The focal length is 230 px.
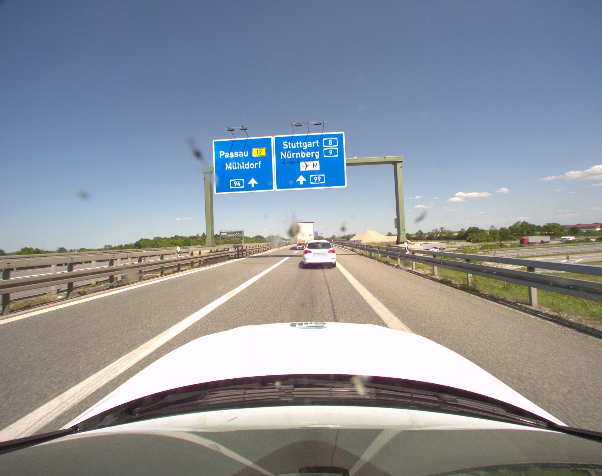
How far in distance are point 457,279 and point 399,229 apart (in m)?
9.42

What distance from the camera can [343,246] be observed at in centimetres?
3823

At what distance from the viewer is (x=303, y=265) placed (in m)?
11.2

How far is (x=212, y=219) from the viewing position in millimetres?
17504

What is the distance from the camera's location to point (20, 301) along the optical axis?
6.74 m

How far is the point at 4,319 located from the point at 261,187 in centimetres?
1369

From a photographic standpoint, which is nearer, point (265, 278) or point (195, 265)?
point (265, 278)

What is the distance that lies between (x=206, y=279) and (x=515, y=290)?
393 inches

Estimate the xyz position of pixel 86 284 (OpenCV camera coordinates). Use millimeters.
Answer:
(-9721, 2104, 10017)

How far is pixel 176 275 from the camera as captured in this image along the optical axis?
33.8ft

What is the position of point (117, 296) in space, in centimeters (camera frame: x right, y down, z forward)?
(-520, 165, 626)

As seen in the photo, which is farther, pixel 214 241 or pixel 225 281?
pixel 214 241

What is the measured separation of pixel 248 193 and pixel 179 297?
39.1ft

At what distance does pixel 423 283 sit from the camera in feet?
23.6

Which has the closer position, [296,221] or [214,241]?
[214,241]

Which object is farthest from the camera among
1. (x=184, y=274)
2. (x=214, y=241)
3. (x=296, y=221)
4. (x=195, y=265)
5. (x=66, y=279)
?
(x=296, y=221)

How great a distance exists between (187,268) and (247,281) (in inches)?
274

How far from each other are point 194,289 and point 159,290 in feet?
3.51

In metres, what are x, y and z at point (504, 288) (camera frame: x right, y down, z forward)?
(5.50, 1.42, 6.22)

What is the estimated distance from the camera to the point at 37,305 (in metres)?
6.15

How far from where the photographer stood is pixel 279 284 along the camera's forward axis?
7.52 m

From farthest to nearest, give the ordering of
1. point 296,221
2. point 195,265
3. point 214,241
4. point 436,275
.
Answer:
point 296,221, point 214,241, point 195,265, point 436,275

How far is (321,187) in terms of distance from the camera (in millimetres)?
16724
